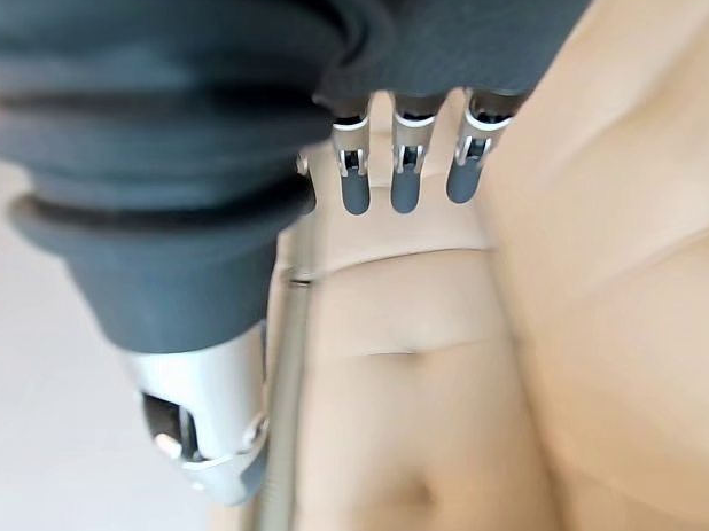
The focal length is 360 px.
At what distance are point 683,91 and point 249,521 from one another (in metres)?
0.70

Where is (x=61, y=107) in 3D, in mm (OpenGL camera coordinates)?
(-34, 19, -41)

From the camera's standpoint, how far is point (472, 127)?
0.15m

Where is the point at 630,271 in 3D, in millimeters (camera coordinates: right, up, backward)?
(288, -7, -394)

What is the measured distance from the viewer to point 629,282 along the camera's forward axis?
39.3cm

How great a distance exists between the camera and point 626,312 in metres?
0.39

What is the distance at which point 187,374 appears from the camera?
0.212ft

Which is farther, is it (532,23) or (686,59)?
(686,59)

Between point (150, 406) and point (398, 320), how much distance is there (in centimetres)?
55.8

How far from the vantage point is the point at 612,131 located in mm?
438

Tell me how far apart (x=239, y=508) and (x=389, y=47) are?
0.59 meters

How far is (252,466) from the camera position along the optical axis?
0.291 ft

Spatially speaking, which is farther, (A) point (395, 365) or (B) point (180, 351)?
(A) point (395, 365)

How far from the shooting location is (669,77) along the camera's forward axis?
0.38m

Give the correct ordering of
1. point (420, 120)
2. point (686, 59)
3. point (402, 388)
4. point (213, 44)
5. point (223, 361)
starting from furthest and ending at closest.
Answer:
1. point (402, 388)
2. point (686, 59)
3. point (420, 120)
4. point (223, 361)
5. point (213, 44)

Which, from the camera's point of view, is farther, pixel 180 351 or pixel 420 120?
pixel 420 120

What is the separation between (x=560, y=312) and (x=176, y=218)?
51.1 cm

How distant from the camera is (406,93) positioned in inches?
3.08

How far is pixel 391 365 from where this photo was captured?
0.57m

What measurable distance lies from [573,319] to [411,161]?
38.2 cm

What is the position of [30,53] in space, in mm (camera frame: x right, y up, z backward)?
(-34, 23, -37)

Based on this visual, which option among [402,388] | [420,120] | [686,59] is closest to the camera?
[420,120]
